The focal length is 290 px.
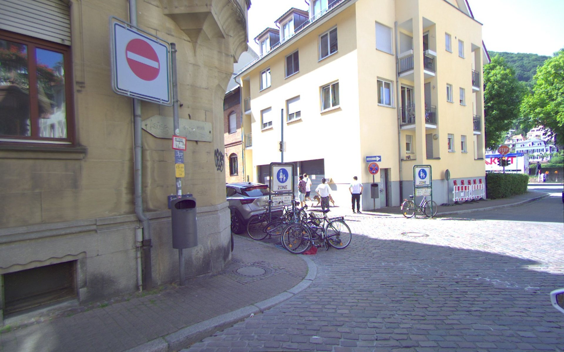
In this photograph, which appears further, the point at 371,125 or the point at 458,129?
the point at 458,129

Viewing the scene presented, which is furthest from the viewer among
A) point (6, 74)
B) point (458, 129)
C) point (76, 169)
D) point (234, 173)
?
point (234, 173)

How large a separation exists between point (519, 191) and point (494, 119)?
78.6 ft

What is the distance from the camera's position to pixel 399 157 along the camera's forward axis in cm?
1592

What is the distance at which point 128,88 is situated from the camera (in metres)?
3.82

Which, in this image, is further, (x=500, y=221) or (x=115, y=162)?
(x=500, y=221)

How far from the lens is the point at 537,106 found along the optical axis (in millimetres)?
35619

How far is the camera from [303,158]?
17.8 metres

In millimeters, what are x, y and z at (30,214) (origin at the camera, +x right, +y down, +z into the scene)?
(-2899, 403, 3304)

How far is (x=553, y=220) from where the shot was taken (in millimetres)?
9482

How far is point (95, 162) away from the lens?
12.5 ft

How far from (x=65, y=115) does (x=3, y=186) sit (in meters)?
1.11

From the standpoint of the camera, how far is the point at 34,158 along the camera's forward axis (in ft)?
11.1

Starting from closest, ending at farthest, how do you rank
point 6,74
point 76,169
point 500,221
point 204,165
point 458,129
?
point 76,169
point 204,165
point 6,74
point 500,221
point 458,129

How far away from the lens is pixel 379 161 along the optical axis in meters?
14.9

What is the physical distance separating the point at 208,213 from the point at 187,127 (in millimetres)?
1441

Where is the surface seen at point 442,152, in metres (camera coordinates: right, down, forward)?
(8.88, -1.37, 16.24)

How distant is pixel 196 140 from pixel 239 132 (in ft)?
64.4

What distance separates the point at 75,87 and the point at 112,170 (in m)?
1.09

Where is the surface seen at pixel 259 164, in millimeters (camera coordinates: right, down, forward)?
(-1907, -1009, 22212)

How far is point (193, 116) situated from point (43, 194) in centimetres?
224

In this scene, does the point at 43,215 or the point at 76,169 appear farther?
the point at 76,169

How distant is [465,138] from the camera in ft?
59.2
